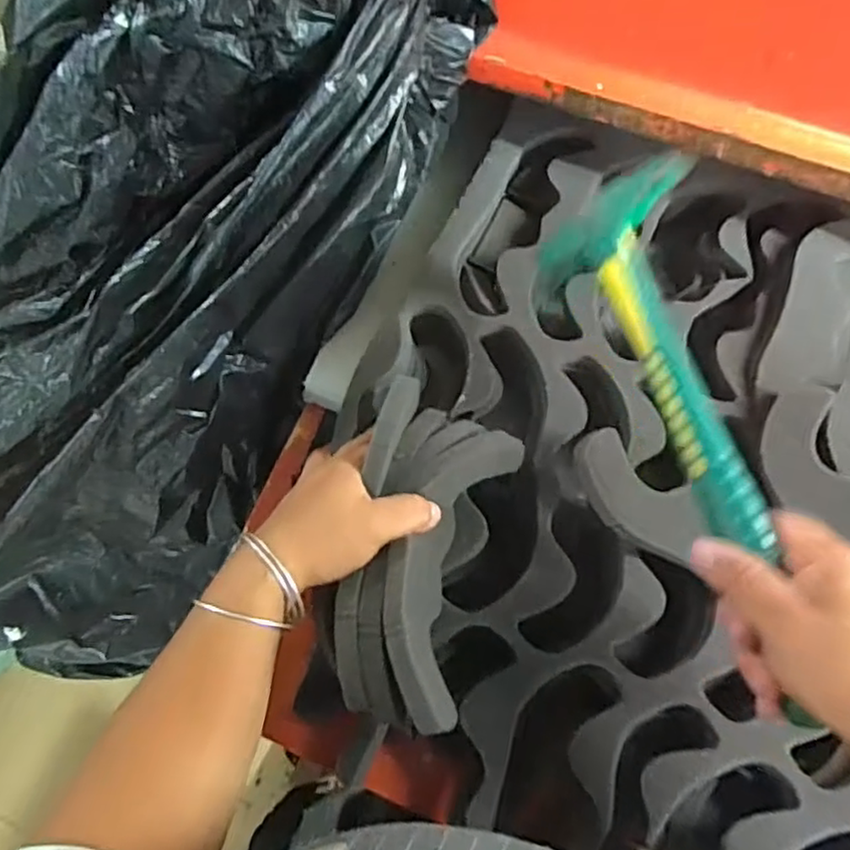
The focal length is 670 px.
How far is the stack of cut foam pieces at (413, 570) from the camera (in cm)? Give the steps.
Opposite edges: (454, 419), (377, 721)
Physical size ≈ 19.1 cm
Size in pixels = sqrt((454 - 377)^2 + (721 - 419)^2) = 312 px
Depth = focal length * physical size / size in pixels = 670 * 19.1 / 312 = 41.0 cm
